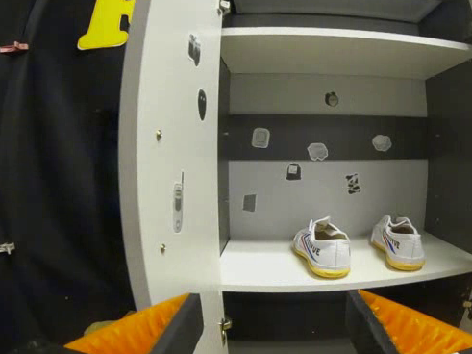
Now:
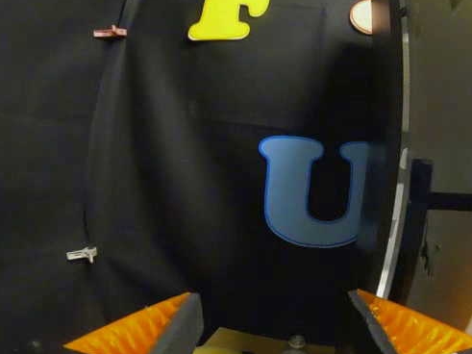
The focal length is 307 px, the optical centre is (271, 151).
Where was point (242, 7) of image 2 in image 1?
[123, 16]
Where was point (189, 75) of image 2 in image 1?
[80, 82]
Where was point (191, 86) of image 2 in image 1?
[81, 92]
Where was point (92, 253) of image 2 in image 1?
[10, 247]
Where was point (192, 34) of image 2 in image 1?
[81, 44]
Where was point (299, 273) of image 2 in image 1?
hidden
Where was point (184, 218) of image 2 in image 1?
[81, 211]
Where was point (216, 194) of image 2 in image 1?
[106, 187]
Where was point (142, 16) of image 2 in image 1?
[41, 31]
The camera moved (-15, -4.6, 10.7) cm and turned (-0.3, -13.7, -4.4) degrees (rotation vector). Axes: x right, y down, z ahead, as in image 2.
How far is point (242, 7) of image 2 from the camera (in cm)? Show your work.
Match in image 1: (123, 16)
Lens distortion: too large to triangulate
Depth by eye ≈ 83.3 cm
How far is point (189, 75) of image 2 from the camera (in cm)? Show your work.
Match in image 1: (80, 82)
Lens distortion: too large to triangulate
Depth by eye ≈ 83.7 cm
